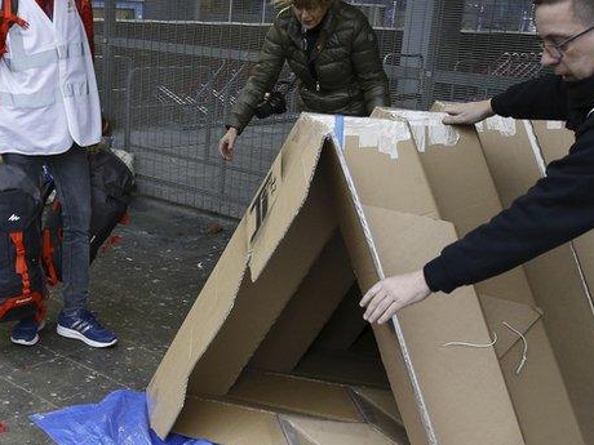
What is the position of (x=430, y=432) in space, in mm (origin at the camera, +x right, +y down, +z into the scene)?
(347, 554, 2221)

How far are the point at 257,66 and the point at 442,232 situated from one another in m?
1.88

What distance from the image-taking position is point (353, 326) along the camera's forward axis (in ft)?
11.1

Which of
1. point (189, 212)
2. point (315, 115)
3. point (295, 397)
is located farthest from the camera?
point (189, 212)

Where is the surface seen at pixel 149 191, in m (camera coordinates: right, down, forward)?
(-1.17, -0.25, 6.49)

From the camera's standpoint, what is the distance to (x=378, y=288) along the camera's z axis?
6.84 ft

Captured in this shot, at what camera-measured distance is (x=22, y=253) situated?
11.1 feet

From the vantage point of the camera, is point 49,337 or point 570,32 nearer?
point 570,32

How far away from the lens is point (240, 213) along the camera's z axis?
5880 millimetres

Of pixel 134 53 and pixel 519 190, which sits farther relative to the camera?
pixel 134 53

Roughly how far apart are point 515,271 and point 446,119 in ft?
1.80

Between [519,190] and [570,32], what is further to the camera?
[519,190]

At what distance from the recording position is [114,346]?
12.3 feet

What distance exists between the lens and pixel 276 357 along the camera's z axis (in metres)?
3.14

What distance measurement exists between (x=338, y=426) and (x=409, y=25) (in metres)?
2.84

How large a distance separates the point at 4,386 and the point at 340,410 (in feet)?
4.57

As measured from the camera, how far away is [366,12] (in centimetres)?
505

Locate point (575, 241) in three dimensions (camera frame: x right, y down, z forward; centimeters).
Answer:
(99, 7, 309)

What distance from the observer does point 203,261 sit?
16.8 ft

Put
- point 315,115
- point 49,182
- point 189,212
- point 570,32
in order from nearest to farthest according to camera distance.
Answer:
point 570,32 → point 315,115 → point 49,182 → point 189,212

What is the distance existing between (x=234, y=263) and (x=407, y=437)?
2.65 feet

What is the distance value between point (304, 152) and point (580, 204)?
788mm

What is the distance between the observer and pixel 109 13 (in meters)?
6.45
